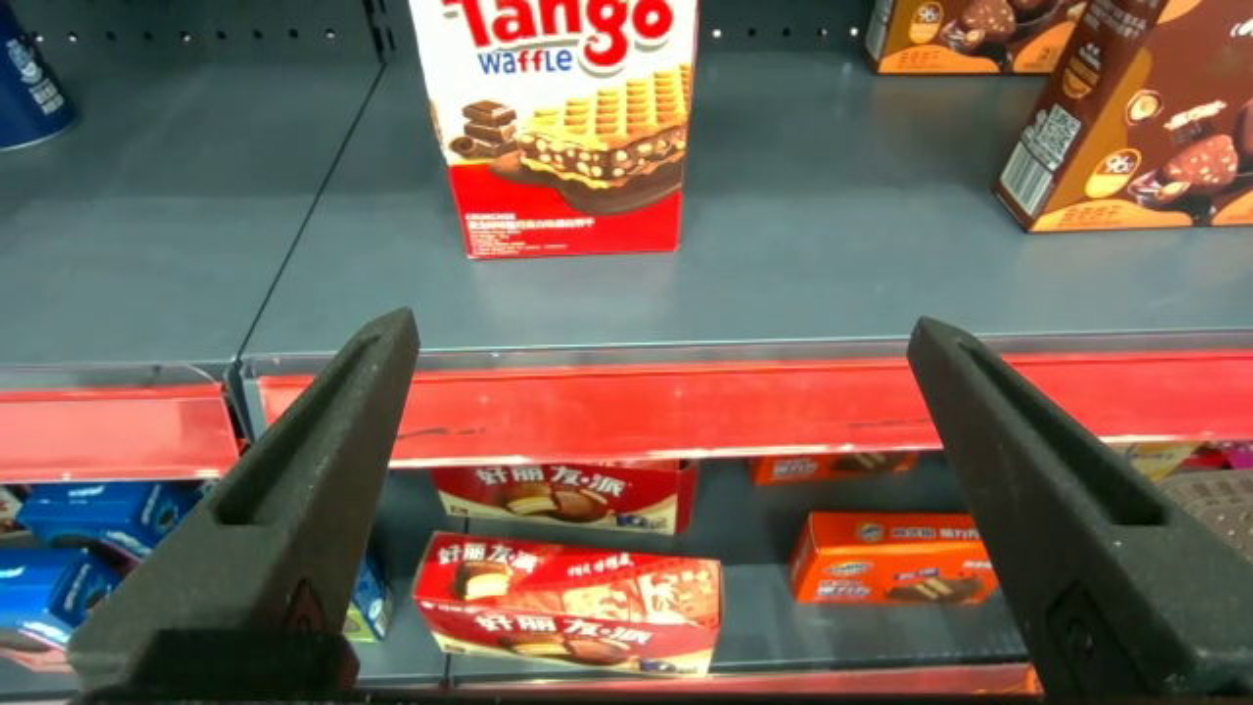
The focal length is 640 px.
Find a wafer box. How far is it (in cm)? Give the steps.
Location: (568, 136)
Opposite edges: (435, 129), (688, 129)
Size in the image = 688 − 435 = 253 px
Actual size ≈ 9.2 cm
Depth = focal length × actual size / size in the image = 640 × 9.2 / 253 = 23.3 cm
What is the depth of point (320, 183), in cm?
31.4
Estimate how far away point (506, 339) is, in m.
0.241
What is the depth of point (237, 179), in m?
0.316
